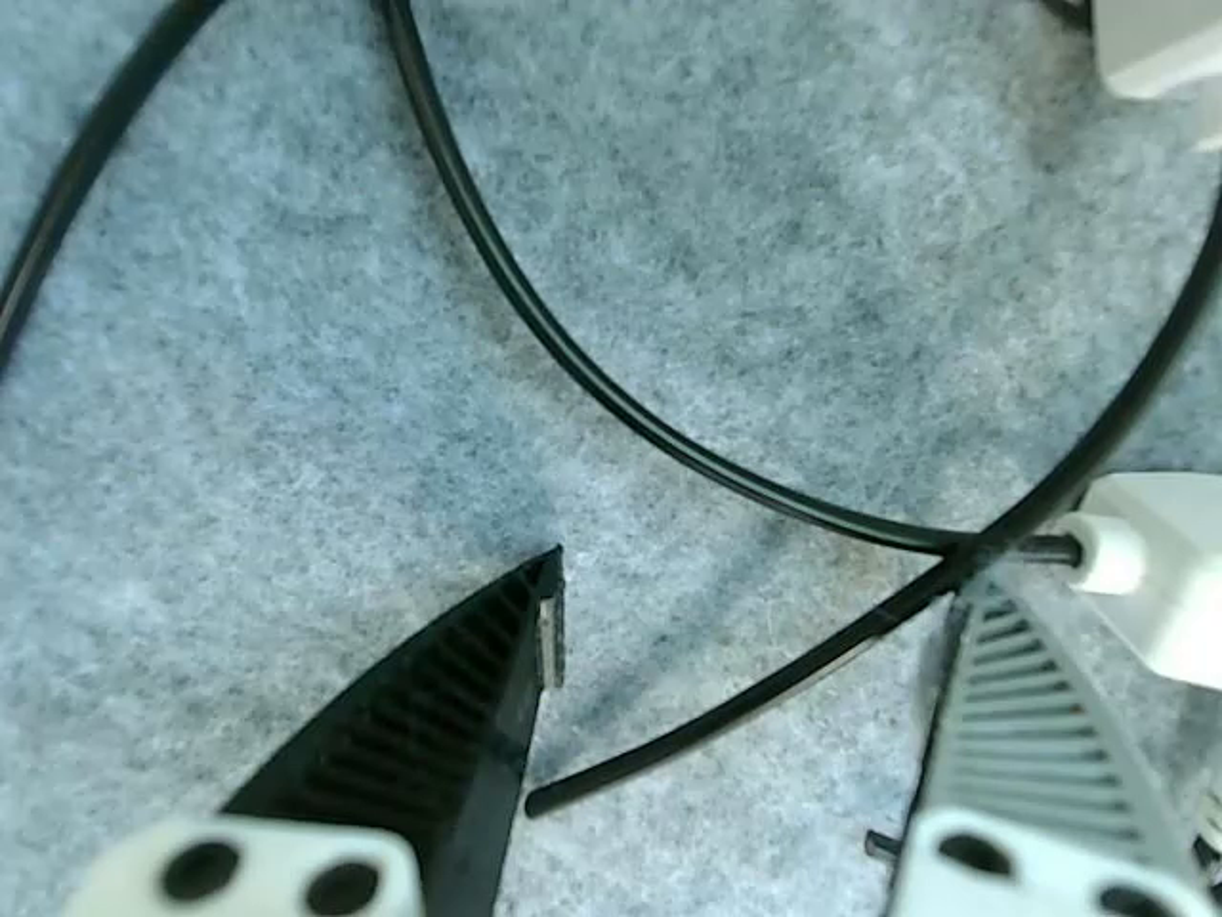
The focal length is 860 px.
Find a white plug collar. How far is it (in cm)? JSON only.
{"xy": [1112, 554], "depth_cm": 11.2}
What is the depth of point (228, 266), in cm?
10.9
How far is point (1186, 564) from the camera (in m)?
0.11
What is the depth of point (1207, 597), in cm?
10.4
